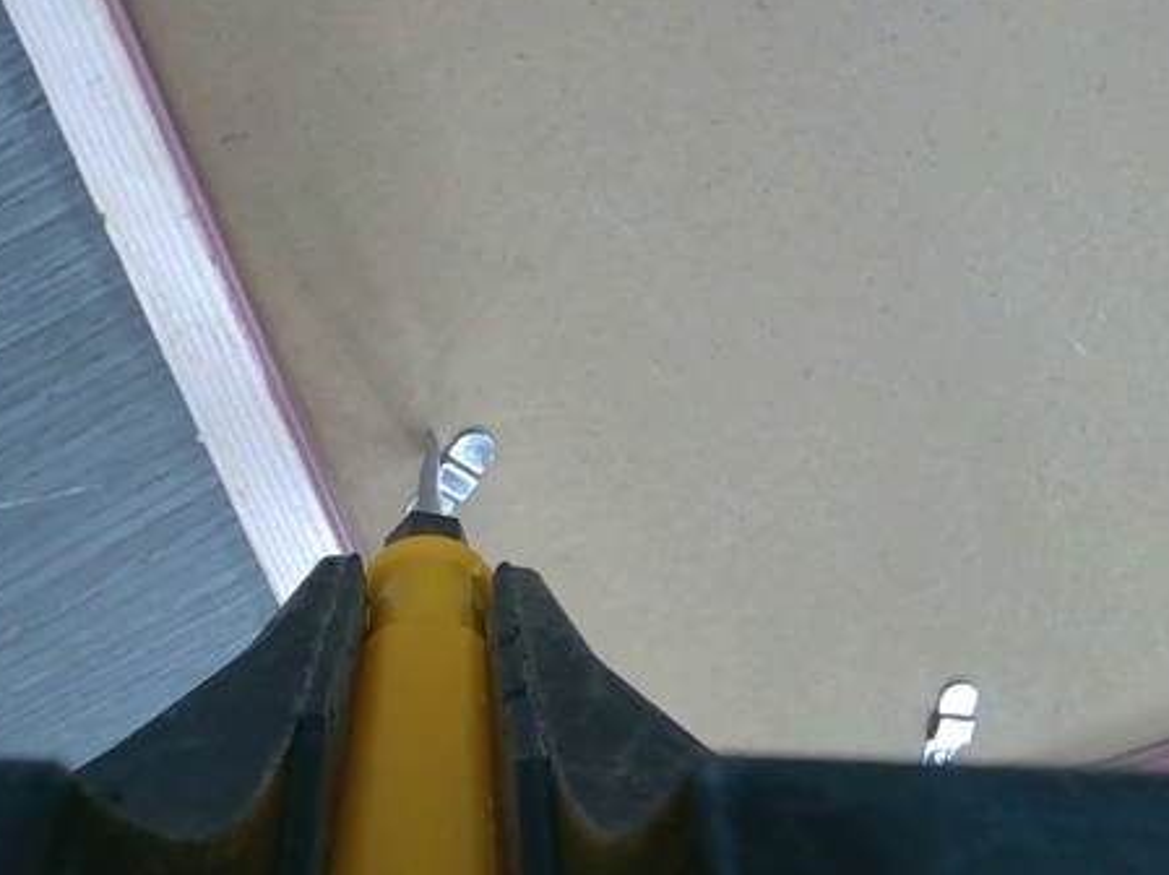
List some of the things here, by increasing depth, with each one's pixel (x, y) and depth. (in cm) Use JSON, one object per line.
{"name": "small metal clip", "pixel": [451, 477], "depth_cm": 22.1}
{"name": "small metal clip", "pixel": [951, 727], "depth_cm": 24.2}

